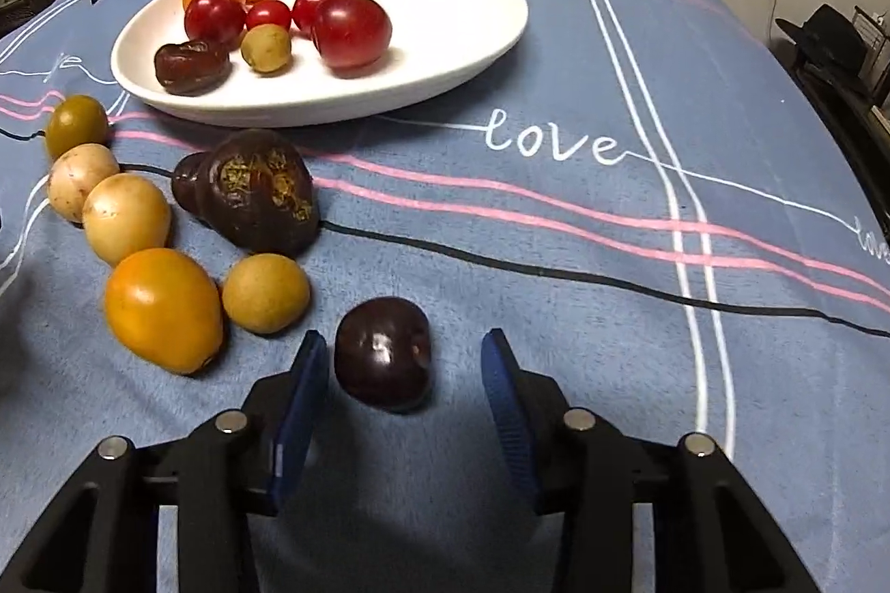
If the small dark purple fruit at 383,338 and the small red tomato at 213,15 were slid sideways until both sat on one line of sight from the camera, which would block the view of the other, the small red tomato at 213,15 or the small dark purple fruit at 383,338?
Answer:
the small dark purple fruit
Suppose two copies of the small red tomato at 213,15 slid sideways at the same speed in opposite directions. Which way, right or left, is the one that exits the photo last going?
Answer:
right
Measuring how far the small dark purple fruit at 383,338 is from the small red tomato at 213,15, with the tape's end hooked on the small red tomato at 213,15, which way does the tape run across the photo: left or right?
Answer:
right
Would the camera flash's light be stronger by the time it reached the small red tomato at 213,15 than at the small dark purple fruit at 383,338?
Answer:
no
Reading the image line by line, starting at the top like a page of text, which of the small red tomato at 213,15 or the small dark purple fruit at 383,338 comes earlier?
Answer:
the small red tomato
